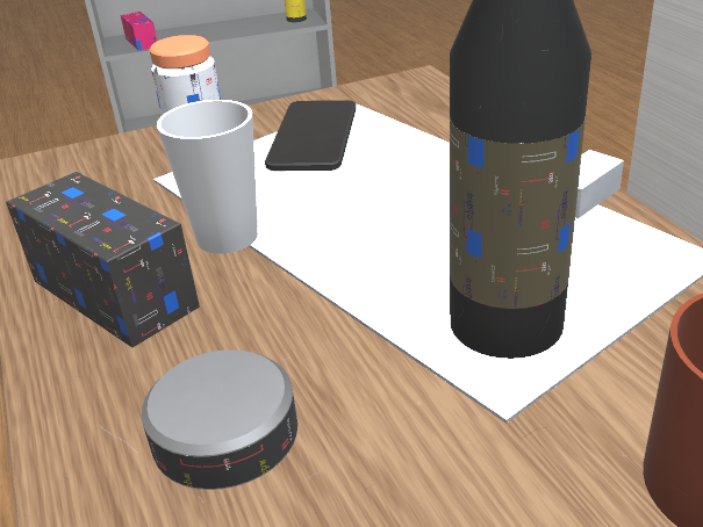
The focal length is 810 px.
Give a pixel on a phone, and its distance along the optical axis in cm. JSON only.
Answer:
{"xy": [311, 136], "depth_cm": 78.8}

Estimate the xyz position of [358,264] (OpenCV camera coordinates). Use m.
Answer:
(0.005, 0.000, 0.612)

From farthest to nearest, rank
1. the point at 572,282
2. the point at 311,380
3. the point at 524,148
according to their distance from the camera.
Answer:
the point at 572,282 → the point at 311,380 → the point at 524,148

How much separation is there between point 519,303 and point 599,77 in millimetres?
2516

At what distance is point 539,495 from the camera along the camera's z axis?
0.422 meters

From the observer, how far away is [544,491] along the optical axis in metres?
0.424

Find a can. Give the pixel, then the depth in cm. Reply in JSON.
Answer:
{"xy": [220, 419], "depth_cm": 43.8}

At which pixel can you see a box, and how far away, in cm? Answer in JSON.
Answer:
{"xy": [106, 255], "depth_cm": 51.7}

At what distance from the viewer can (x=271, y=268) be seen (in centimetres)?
62.1

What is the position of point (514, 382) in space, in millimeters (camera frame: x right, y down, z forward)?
(100, 73, 491)

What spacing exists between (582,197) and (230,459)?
359mm

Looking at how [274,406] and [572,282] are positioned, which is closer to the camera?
[274,406]

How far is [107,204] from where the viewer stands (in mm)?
573

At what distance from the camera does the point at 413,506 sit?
42.2 cm

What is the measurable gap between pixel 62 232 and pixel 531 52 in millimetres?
328

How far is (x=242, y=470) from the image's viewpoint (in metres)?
0.433

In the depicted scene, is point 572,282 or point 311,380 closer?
point 311,380

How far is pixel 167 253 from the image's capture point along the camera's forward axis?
546 mm

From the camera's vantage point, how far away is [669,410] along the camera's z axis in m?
0.380

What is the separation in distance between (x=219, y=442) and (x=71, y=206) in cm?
24.0
